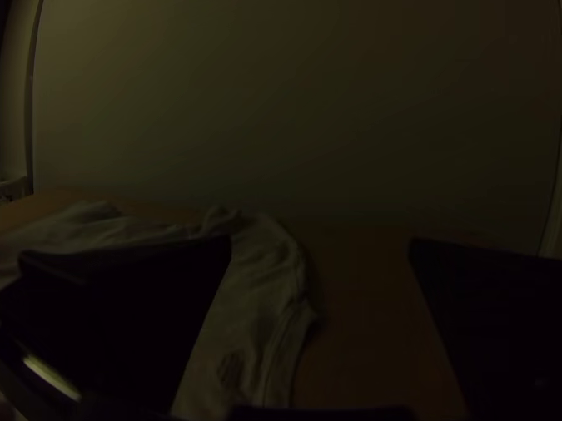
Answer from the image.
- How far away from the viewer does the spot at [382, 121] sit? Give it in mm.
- The spot at [382, 121] sits about 516 mm away.
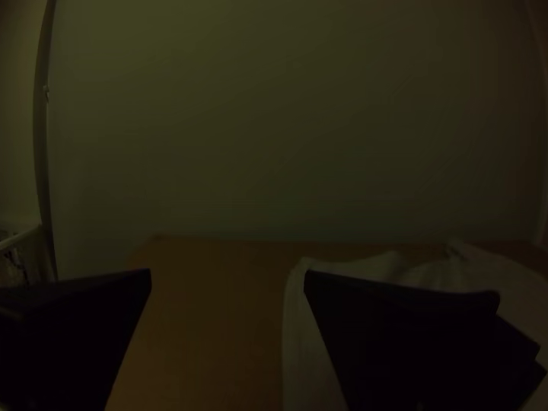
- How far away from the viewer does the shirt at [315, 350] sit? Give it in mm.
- The shirt at [315, 350] sits about 252 mm away.
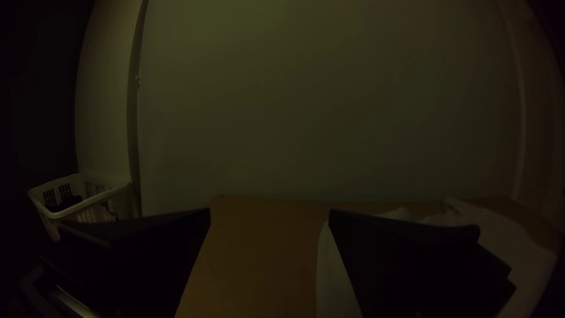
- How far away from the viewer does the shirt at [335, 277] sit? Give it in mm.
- The shirt at [335, 277] sits about 245 mm away.
